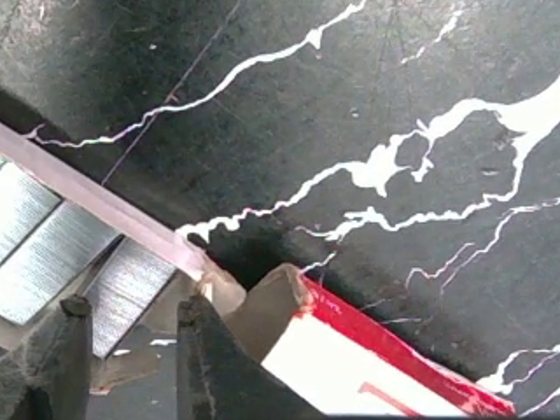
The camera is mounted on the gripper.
**Could you tell me how far apart the spot at pixel (142, 70) and the spot at pixel (298, 93) really are (cm)?**
2.8 cm

**Could you tell me how far apart the spot at pixel (182, 223) and the spot at pixel (109, 13) really are (cm)?**
4.4 cm

**Could you tell me how far apart the spot at pixel (195, 97) and the spot at pixel (443, 329) really are (cm)?**
7.6 cm

**For the spot at pixel (443, 329) and the spot at pixel (298, 93), which is farther from the camera?**
The spot at pixel (443, 329)

**What's the depth of the spot at pixel (182, 223) in this frame (cm)?**
15.0 cm

